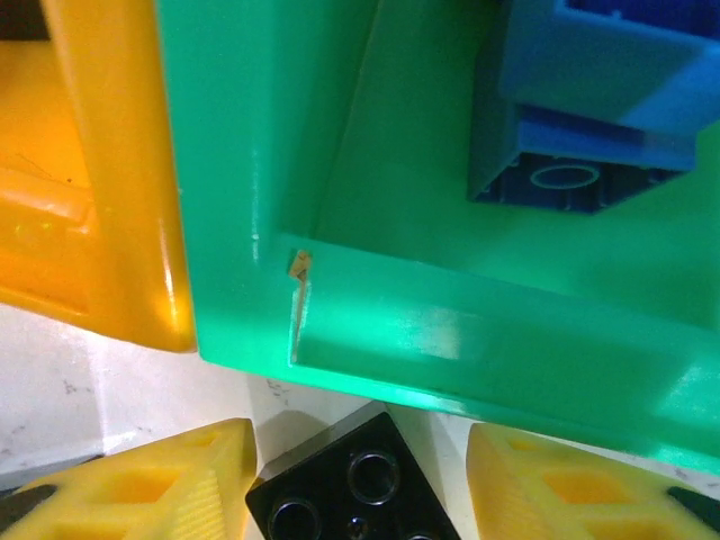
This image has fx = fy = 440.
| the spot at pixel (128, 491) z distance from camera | 7.1 centimeters |
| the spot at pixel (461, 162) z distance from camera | 10.8 centimeters |
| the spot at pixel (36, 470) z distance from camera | 10.0 centimeters |
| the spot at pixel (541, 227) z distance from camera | 10.7 centimeters |
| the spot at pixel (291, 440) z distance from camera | 10.2 centimeters |
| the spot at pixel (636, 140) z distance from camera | 7.5 centimeters |
